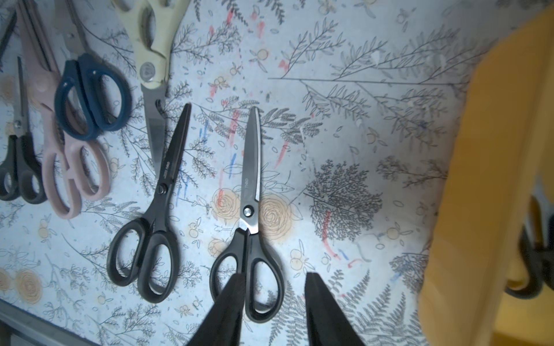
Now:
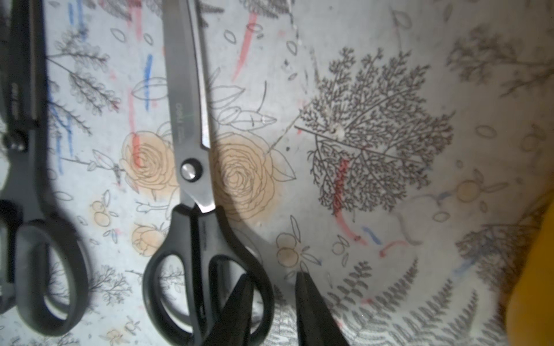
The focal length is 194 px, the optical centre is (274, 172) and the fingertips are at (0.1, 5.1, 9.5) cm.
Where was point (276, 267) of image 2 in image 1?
[289, 269]
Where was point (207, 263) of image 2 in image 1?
[251, 262]
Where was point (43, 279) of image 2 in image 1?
[152, 266]
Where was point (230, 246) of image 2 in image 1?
[264, 254]
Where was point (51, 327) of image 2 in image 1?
[152, 297]
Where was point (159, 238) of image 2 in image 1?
[224, 247]
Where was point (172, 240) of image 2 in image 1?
[232, 247]
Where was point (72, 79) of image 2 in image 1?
[194, 160]
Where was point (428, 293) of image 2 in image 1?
[377, 292]
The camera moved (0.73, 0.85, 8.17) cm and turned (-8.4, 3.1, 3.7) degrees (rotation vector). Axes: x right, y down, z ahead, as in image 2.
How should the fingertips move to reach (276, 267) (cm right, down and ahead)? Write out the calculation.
Match in image 1: (289, 269)
Lens distortion: small, but non-square pixels can throw off triangulation
Depth by eye ≈ 9.6 cm
Right of the camera ≈ 0.1 cm
Down from the camera ≈ 4.3 cm
Offset = (right, down, depth) − fingertips = (0.1, 4.3, 9.6) − (0.1, 5.1, 9.5) = (0.0, -0.8, 0.1) cm
Between the fingers? yes
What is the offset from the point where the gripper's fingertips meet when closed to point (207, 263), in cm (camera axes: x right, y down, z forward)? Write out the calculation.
Match in image 1: (251, 262)
Lens distortion: small
Without the rotation = (251, 262) rotated by (8.4, -3.1, -3.7) degrees = (247, 231)
Shift in x = 247 − 207 = 40 px
Pixels from centre = 247 − 274 = -27 px
Depth = (focal length × move right − pixels from centre × move ahead) / shift = (194 × 0.73 − (-27) × 8.17) / 40 = (141.62 − (-220.59)) / 40 = 362.21 / 40 = 9.1 cm
Right of the camera ≈ -3.1 cm
Down from the camera ≈ 3.9 cm
Offset = (right, down, depth) − fingertips = (-3.1, 3.9, 9.1) − (0.1, 5.1, 9.5) = (-3.2, -1.2, -0.4) cm
Between the fingers? maybe
